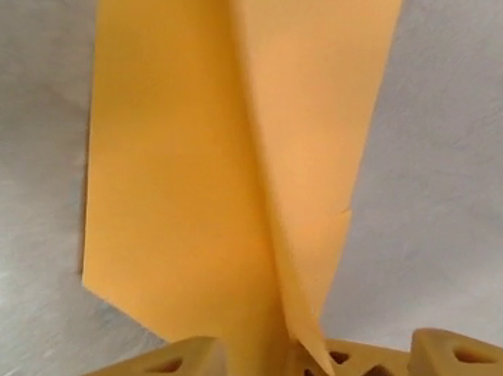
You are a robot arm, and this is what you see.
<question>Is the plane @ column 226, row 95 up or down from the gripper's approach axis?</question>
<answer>Up.</answer>
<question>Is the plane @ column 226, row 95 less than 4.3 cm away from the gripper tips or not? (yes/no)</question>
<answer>No.</answer>
